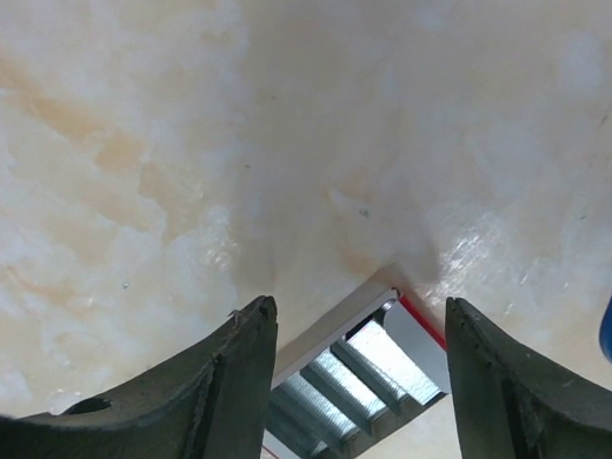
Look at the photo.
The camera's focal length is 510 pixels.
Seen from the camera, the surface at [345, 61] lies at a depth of 14 cm.
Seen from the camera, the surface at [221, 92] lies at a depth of 14 cm.
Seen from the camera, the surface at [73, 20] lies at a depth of 14 cm.
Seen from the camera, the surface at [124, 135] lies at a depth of 15 cm.
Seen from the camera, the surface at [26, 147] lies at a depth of 15 cm.
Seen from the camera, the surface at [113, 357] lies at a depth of 17 cm.
